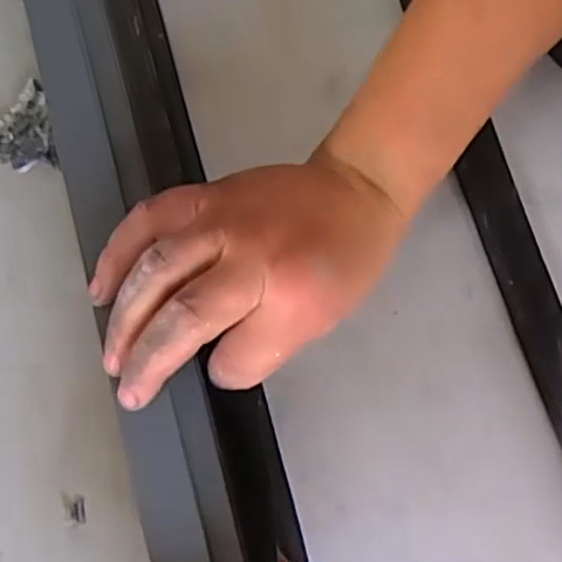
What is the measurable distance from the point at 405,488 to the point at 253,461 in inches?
3.63

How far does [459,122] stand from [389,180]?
0.040 meters

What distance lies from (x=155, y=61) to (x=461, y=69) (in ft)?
0.606

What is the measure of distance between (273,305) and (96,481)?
0.553 feet

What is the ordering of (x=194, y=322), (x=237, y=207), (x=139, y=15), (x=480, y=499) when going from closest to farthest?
(x=194, y=322)
(x=237, y=207)
(x=480, y=499)
(x=139, y=15)

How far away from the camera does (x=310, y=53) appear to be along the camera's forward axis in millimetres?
431

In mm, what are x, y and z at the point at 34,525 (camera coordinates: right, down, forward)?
(-132, 131, 369)

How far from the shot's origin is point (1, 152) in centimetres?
40.3

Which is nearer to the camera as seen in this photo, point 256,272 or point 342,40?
point 256,272

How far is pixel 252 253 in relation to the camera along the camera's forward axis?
0.278 meters

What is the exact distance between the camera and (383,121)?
307 mm

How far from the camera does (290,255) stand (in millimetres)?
281

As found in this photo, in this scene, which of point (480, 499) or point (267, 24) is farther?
point (267, 24)

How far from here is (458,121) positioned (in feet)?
1.017

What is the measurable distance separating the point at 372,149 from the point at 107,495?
22.6 centimetres

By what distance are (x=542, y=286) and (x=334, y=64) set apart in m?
0.182

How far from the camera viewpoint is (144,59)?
39.6cm

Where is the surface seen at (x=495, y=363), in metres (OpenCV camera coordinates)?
(0.116, 0.045, 0.372)

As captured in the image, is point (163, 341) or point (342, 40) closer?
point (163, 341)

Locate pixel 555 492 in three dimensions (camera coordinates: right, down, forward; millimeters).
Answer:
(146, 112, 361)

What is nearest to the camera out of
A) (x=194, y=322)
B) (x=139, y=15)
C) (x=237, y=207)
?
(x=194, y=322)

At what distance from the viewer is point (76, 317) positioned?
395 mm

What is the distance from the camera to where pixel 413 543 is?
360 millimetres
